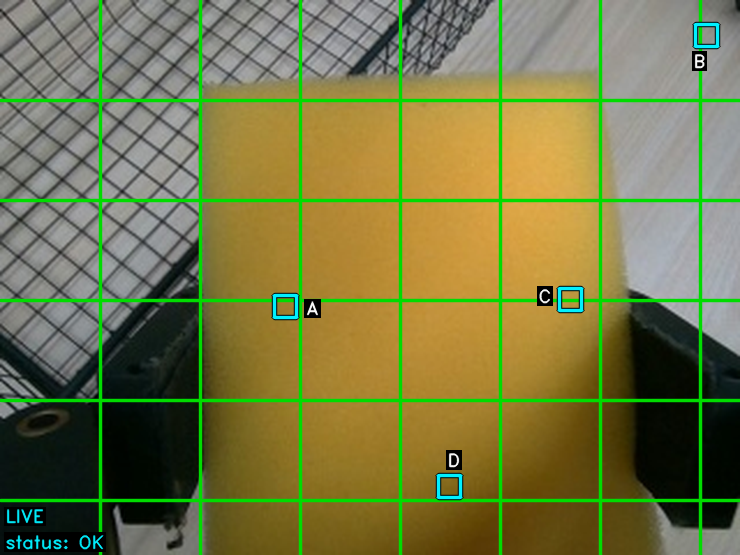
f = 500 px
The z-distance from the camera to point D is 7 cm.
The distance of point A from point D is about 4 cm.
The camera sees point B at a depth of 27 cm.
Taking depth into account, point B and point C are 27 cm apart.
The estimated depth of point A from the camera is 8 cm.
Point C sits 8 cm from the camera.
